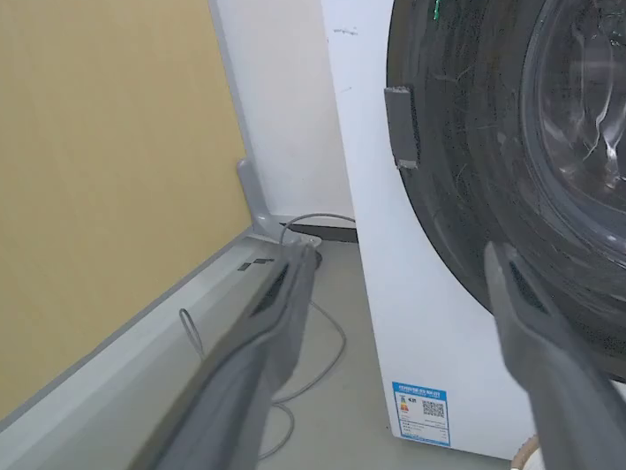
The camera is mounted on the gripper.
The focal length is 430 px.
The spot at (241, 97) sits 108.3 centimeters from the camera.
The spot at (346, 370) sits 77.9 centimeters from the camera.
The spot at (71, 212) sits 80.9 centimeters from the camera.
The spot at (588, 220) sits 34.0 centimeters from the camera.
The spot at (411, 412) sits 55.0 centimeters from the camera.
